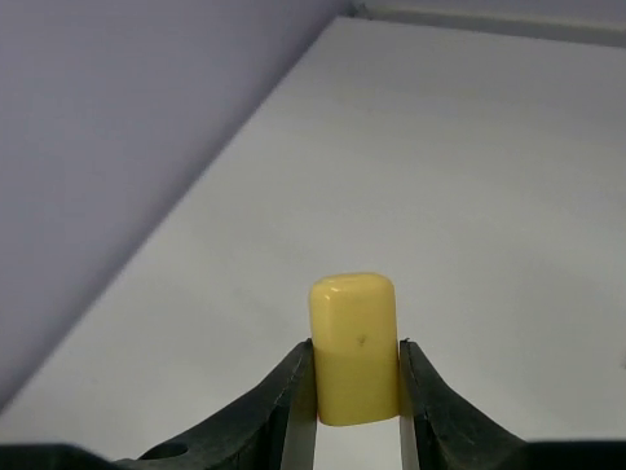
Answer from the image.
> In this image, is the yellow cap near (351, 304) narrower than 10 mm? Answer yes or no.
No
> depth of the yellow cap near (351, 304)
About 13.6 cm
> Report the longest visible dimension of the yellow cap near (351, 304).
About 4.0 cm
